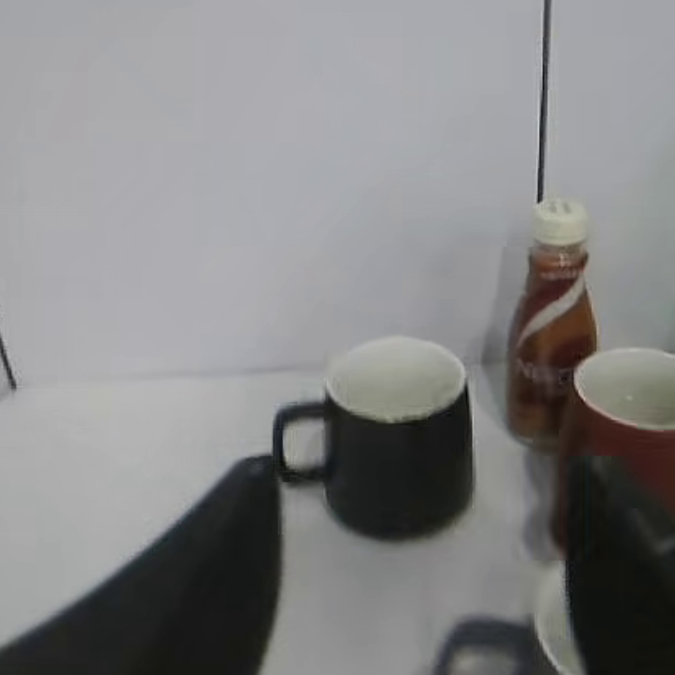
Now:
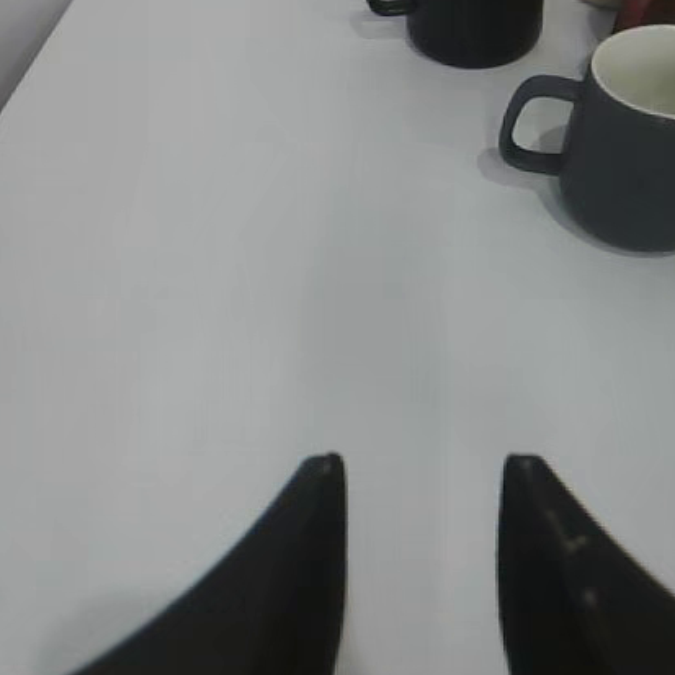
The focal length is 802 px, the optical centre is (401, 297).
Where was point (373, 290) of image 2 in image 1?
out of view
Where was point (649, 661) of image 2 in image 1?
on the gripper
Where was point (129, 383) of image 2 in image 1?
out of view
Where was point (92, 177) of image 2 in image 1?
out of view
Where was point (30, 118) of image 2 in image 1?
out of view
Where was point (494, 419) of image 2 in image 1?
out of view
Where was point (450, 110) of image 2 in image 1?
[376, 610]
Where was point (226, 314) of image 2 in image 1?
out of view
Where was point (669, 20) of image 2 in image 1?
hidden
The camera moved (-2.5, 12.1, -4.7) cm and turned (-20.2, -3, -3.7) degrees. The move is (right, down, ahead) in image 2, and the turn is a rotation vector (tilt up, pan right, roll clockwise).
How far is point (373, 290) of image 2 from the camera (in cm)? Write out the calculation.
Match in image 1: out of view, so can't triangulate
Depth ≈ 38.9 cm
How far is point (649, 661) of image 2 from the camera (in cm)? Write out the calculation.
Match in image 1: it moves with the camera, so can't triangulate
Depth ≈ 6.8 cm
